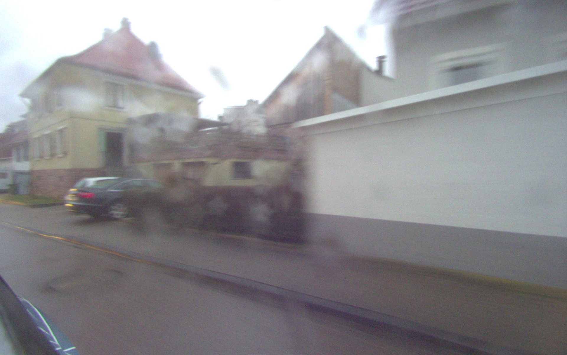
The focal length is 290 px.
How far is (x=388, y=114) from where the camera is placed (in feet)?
14.5

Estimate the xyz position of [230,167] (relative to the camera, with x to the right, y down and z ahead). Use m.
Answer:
(-2.19, -0.39, 13.22)

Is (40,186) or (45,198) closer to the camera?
(45,198)

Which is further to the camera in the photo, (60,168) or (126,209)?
(60,168)

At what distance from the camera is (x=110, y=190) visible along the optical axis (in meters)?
9.91

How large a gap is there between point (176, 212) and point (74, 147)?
41.4ft

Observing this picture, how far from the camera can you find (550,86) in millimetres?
3267

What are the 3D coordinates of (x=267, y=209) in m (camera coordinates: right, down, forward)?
(-0.23, 0.65, 5.92)

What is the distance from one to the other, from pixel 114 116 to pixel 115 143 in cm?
162

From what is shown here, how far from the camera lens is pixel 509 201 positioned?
3.52m

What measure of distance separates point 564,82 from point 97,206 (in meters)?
11.1

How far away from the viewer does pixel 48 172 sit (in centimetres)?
1973

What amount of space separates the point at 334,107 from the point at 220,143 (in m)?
6.51

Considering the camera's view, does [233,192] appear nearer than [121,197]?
Yes

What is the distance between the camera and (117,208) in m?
9.95

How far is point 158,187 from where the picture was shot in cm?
817

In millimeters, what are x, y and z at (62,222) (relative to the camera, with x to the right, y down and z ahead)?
(-7006, 1447, 9529)

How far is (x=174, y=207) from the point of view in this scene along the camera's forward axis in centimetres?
787

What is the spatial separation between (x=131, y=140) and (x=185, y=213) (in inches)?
523

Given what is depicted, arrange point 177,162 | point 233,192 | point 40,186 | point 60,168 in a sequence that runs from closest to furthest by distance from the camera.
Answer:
point 233,192 < point 177,162 < point 60,168 < point 40,186

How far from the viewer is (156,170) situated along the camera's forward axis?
16.1m

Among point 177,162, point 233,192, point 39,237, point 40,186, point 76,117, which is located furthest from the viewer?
point 40,186

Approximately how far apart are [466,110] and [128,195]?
8.90 m
